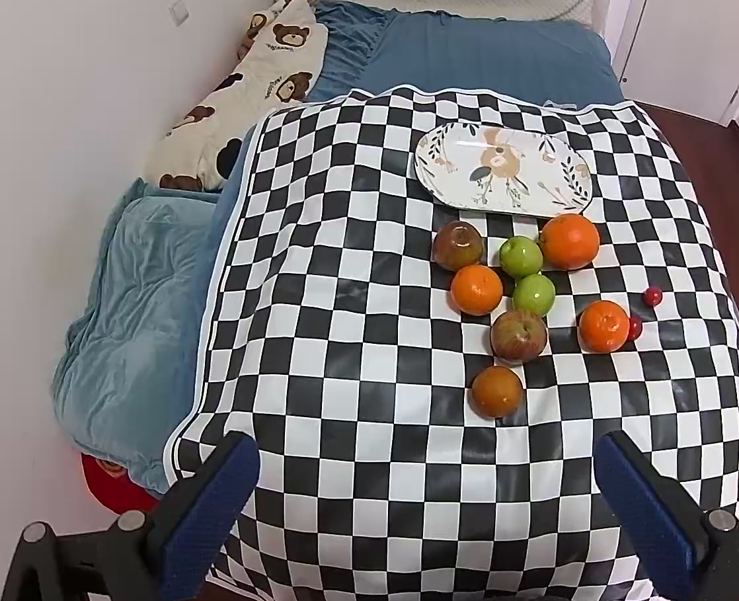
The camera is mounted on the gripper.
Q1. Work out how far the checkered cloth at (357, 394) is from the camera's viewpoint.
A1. 41.4 cm

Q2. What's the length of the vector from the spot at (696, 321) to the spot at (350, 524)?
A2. 49.8 cm

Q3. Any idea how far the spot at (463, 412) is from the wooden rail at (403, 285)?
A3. wooden rail not visible

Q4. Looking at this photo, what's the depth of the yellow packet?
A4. yellow packet not visible

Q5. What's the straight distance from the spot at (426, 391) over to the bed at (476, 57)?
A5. 128.8 cm

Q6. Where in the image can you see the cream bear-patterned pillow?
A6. (265, 63)

